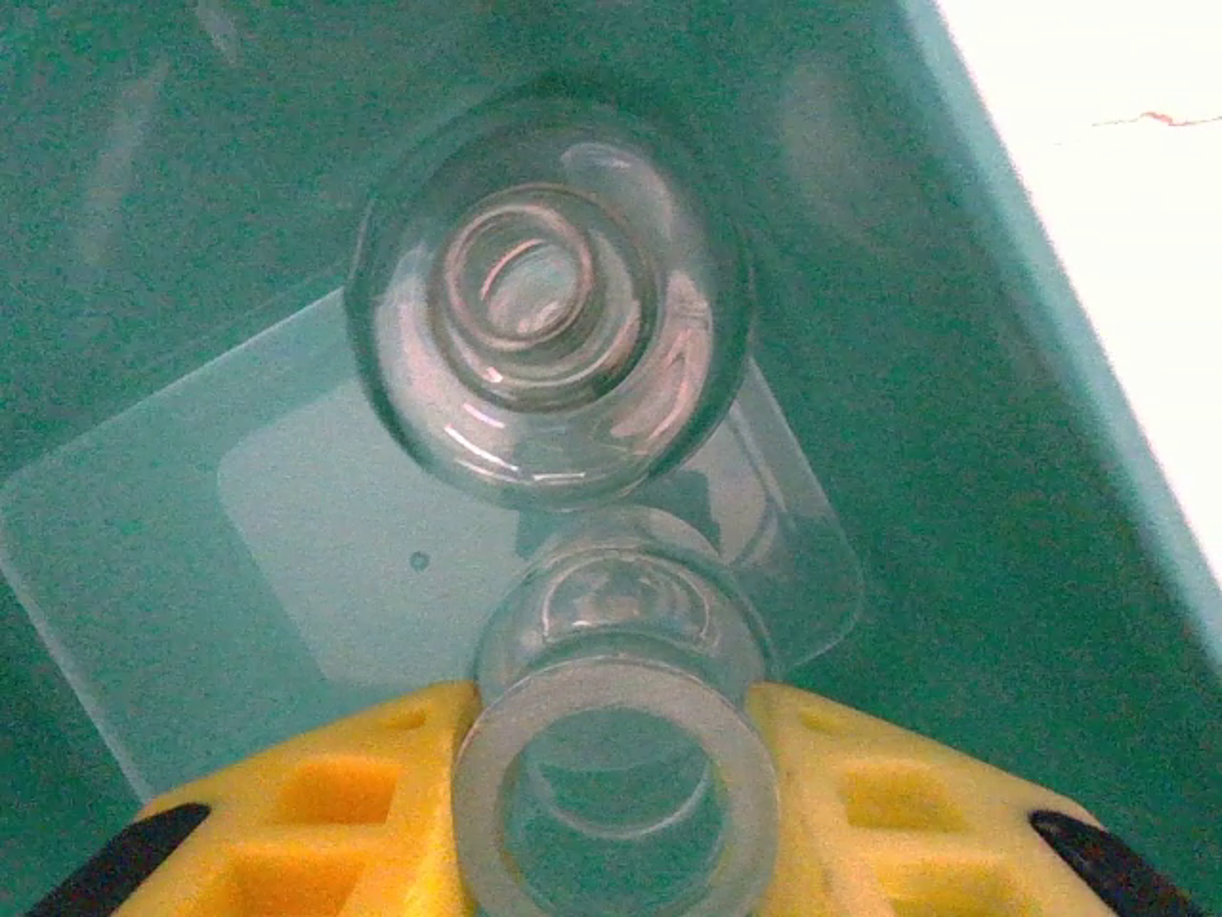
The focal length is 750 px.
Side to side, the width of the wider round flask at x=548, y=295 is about 7.3 centimeters.
